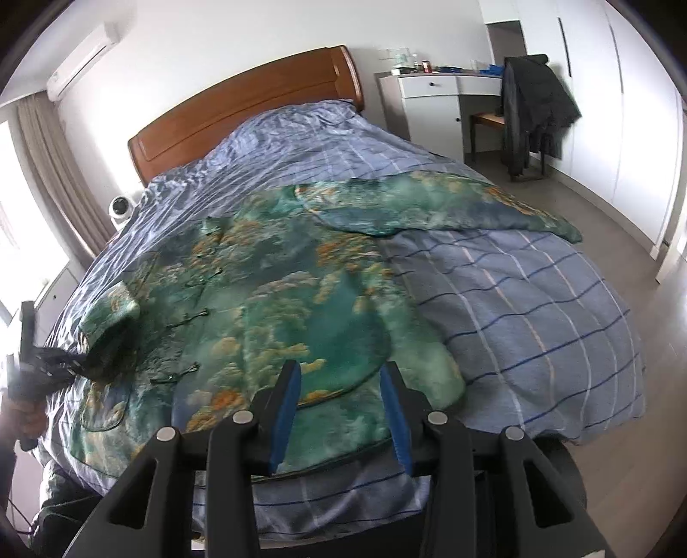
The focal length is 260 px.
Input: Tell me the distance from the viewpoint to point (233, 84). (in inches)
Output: 50.3
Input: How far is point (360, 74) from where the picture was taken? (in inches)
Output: 56.8
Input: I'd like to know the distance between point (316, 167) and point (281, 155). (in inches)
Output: 16.7
